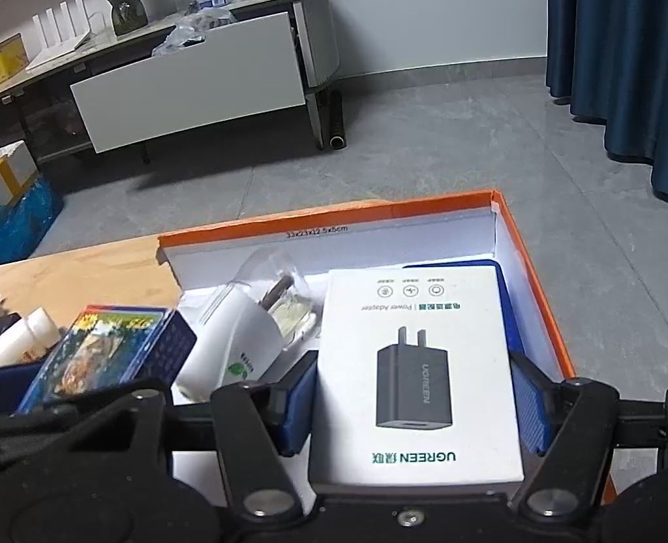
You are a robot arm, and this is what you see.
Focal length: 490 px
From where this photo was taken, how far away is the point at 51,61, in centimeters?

119.2 centimeters

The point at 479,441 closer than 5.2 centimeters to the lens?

no

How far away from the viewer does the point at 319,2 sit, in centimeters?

110.5 centimeters

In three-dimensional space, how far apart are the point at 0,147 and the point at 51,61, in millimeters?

309 millimeters

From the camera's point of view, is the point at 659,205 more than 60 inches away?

no

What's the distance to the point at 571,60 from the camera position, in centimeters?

117.4 centimeters

